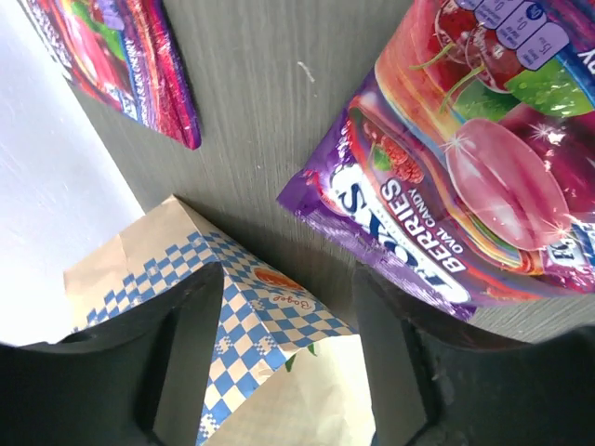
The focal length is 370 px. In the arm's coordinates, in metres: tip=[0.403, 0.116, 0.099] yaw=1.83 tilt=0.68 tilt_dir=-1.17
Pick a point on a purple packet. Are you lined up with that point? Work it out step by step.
Purple packet: at (456, 177)
Where the gripper would land if it went straight down: (369, 180)
Offset right in the image: about 0.035 m
Offset up in the image: about 0.031 m
Image right, in the arm's axes = (cos(yaw), sin(yaw)) = (cos(1.83), sin(1.83)) = (-0.256, 0.967)
Image up, in the arm's axes = (-sin(yaw), cos(yaw)) = (-0.967, -0.256)
Move = offset right * image right + offset up * image up = 0.035 * (-0.256, 0.967) + 0.031 * (-0.967, -0.256) = (-0.039, 0.026) m
Target = tip + move = (0.403, 0.116) + (-0.039, 0.026) = (0.364, 0.142) m
Length of the move = sqrt((-0.039)^2 + 0.026^2) = 0.047 m
Lined up (within 0.02 m)? 0.047 >= 0.02, so no
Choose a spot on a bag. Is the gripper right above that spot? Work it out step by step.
Bag: at (270, 372)
Where the gripper would land if it went straight down: (369, 180)
Offset right in the image: about 0.000 m
Offset up in the image: about -0.100 m
Image right, in the arm's axes = (cos(yaw), sin(yaw)) = (cos(1.83), sin(1.83)) = (-0.256, 0.967)
Image up, in the arm's axes = (-sin(yaw), cos(yaw)) = (-0.967, -0.256)
Move = offset right * image right + offset up * image up = 0.000 * (-0.256, 0.967) + (-0.100) * (-0.967, -0.256) = (0.097, 0.026) m
Target = tip + move = (0.403, 0.116) + (0.097, 0.026) = (0.500, 0.142) m
Length of the move = sqrt(0.097^2 + 0.026^2) = 0.100 m
Lined up (within 0.02 m)? 0.100 >= 0.02, so no
